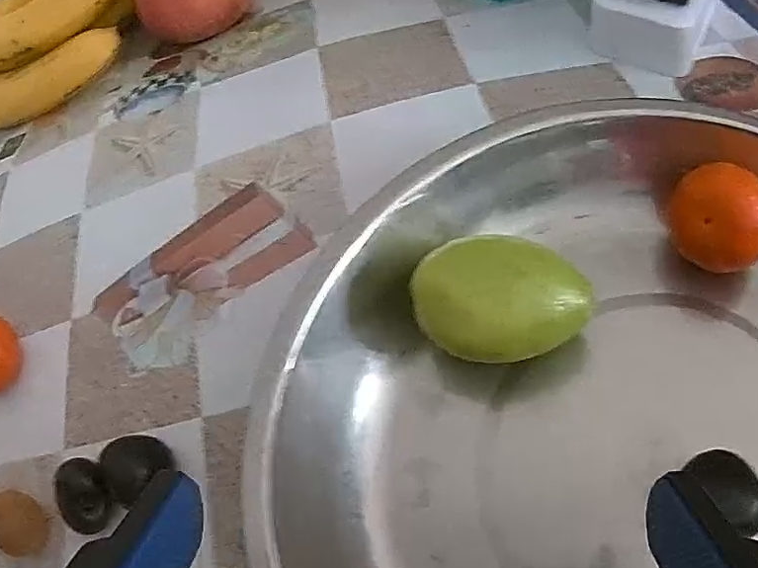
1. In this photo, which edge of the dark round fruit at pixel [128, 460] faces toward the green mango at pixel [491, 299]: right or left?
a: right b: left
a
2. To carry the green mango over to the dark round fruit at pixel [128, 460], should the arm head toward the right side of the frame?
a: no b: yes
a
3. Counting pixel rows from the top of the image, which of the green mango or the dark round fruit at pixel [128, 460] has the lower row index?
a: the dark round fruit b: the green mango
b
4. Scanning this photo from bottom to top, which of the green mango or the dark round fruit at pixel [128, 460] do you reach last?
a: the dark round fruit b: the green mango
b
